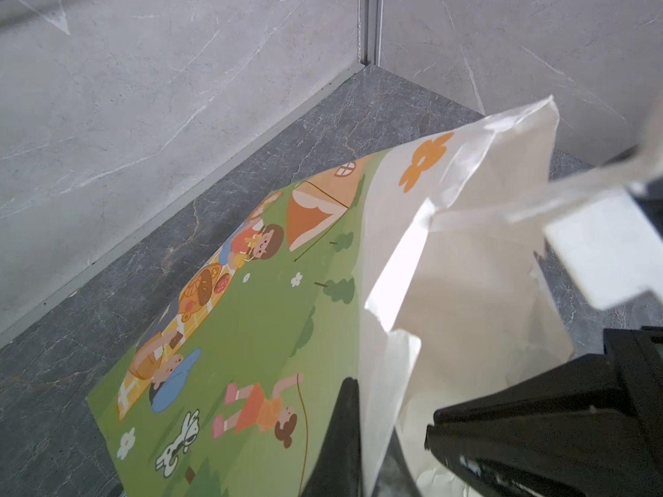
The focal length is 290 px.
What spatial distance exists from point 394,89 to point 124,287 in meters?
0.505

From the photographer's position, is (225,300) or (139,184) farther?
(139,184)

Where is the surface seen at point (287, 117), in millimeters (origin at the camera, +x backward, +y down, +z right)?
(-504, -217, -75)

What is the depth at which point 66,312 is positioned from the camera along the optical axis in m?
0.361

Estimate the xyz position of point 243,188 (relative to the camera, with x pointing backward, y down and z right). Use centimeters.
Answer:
(-42.7, -8.3, -12.4)

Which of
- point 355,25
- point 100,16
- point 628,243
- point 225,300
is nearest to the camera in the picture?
point 628,243

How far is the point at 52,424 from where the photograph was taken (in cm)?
31.0

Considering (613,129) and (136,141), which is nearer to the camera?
(136,141)

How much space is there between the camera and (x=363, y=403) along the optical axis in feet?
0.264

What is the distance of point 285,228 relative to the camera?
16.9 centimetres

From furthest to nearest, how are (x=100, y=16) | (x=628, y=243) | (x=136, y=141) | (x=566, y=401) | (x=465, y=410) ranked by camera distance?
1. (x=136, y=141)
2. (x=100, y=16)
3. (x=465, y=410)
4. (x=566, y=401)
5. (x=628, y=243)

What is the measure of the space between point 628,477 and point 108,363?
406 mm

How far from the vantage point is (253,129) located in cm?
48.3

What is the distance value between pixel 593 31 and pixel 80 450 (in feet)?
2.453

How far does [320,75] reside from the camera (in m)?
0.530

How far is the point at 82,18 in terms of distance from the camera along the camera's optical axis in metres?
0.277

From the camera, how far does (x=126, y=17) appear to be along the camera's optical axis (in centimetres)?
29.6

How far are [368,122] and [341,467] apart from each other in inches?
19.15

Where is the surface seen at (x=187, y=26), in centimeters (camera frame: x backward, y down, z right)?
(-33.7, -24.1, -16.4)

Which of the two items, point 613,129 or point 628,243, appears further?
point 613,129

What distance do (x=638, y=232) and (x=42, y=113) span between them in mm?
431

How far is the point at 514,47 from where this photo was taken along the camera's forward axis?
1.377 ft

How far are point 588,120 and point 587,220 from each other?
53.9 centimetres
